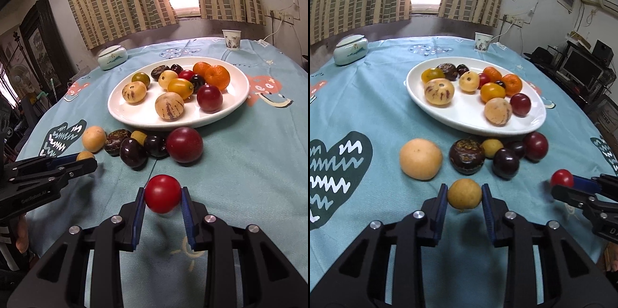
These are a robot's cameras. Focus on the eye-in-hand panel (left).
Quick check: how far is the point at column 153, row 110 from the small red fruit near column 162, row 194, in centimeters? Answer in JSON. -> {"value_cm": 16.6}
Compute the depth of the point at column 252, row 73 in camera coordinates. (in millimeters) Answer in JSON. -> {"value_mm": 243}
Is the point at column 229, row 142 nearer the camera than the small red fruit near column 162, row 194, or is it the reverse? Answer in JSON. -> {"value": "small red fruit near column 162, row 194"}
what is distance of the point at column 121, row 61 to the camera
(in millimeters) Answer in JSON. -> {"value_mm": 522}
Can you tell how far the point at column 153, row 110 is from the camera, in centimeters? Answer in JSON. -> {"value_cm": 23.5}
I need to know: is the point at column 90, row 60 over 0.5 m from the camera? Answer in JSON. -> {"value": true}
